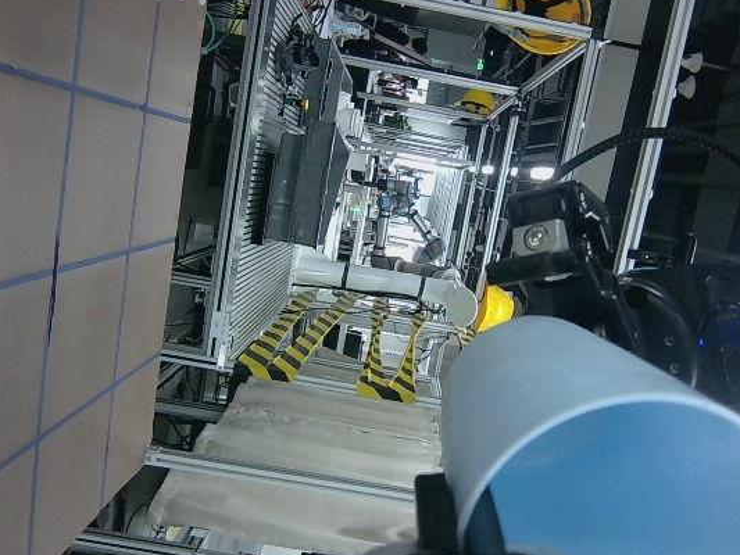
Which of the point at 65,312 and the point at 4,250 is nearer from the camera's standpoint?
the point at 4,250

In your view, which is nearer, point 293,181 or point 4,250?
point 4,250

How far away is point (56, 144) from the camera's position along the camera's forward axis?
2.711ft

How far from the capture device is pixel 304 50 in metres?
2.149

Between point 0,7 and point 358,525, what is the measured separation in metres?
2.172

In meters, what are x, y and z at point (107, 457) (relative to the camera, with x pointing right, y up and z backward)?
(-0.476, -0.327, -1.192)

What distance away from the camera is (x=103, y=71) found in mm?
913

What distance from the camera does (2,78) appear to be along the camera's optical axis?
2.285 ft

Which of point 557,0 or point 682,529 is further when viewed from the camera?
point 557,0

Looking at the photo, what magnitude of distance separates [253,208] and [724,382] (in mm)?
1865

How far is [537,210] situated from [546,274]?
0.031 m

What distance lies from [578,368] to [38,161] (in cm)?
80.4

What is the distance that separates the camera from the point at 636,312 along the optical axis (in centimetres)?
27.9

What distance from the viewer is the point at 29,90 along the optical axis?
0.748m

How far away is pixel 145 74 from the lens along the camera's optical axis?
3.452 ft

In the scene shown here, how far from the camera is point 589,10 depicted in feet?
6.201

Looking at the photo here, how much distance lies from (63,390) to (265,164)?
121.5cm

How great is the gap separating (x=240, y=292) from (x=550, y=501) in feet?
6.472

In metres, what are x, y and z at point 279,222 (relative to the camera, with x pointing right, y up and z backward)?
(-0.289, 0.176, -2.086)

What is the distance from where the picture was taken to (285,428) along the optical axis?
320.6cm

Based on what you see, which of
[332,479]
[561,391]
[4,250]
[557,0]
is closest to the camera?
[561,391]

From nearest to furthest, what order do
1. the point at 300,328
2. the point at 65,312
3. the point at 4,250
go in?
the point at 4,250
the point at 65,312
the point at 300,328

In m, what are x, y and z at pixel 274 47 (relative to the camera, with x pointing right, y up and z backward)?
(-0.286, 0.690, -1.955)
